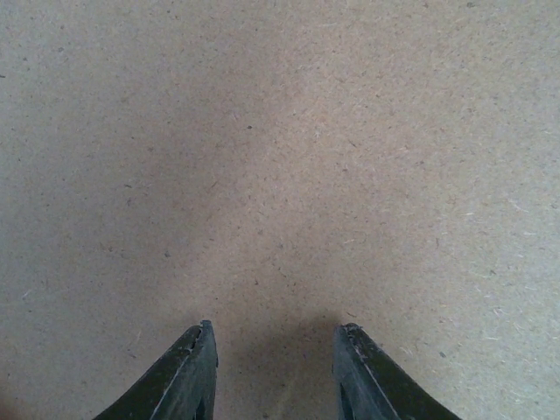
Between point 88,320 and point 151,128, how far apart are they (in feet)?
0.216

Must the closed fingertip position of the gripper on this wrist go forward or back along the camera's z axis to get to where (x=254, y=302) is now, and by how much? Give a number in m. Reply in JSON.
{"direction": "forward", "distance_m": 0.018}

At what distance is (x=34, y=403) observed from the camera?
0.121 meters

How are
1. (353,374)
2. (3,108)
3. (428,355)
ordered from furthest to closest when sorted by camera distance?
(3,108)
(428,355)
(353,374)

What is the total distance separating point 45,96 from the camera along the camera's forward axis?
127 millimetres

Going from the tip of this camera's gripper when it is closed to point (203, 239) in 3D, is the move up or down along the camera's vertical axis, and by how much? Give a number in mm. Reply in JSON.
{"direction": "up", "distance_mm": 25}

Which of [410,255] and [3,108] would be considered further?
[3,108]

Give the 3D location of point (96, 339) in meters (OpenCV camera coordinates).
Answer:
(-0.059, 0.042, 0.120)

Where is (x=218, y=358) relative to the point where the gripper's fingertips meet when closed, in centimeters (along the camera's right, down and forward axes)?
(-1.7, 1.1, 1.9)

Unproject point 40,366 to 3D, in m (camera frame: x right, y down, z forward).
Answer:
(-0.080, 0.052, 0.122)

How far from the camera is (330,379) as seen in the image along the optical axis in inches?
4.31

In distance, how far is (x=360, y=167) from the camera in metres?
0.112

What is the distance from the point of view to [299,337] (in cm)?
11.1

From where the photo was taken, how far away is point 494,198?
0.107 metres

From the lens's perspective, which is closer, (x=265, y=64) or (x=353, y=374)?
(x=353, y=374)

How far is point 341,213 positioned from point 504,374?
6.1 cm

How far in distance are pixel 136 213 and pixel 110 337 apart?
1.61 inches

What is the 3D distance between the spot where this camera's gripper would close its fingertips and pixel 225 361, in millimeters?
26

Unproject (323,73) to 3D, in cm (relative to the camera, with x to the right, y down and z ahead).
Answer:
(1.3, -4.1, 11.5)

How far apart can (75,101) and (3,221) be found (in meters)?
0.049

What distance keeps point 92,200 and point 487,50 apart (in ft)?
0.423

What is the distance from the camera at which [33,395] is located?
0.121 m

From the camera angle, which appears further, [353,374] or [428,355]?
[428,355]

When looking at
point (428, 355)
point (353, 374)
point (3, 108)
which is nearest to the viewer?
point (353, 374)

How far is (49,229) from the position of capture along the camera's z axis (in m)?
0.124

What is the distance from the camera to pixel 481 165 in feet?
0.352
